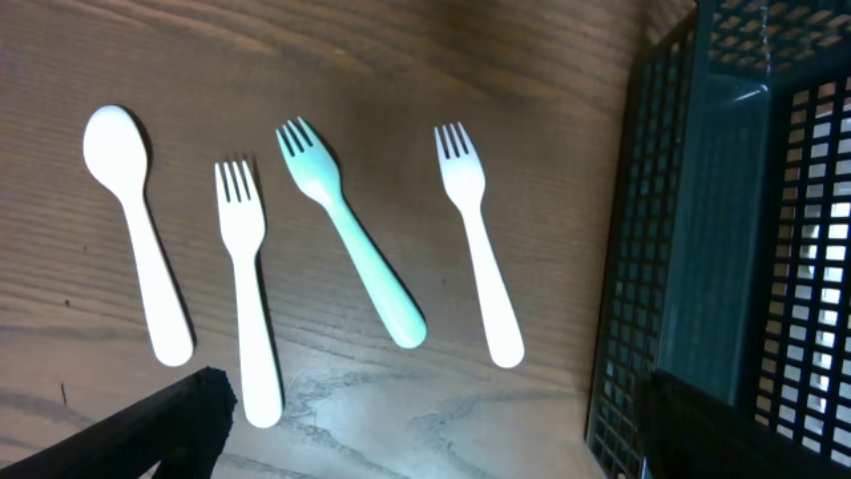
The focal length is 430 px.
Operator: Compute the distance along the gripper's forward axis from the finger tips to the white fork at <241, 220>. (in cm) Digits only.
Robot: 16.9
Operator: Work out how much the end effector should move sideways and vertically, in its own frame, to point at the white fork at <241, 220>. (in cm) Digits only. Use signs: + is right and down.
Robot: (-11.4, 3.2)
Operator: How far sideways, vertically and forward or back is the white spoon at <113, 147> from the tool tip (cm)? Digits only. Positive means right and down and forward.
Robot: (-18.7, -1.0, 18.1)
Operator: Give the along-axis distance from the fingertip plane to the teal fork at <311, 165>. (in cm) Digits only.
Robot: 18.1
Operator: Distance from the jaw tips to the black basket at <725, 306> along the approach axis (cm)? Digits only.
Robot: 17.0
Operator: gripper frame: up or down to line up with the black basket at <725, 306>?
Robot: down
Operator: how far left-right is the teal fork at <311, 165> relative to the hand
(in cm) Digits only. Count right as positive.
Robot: -7.0
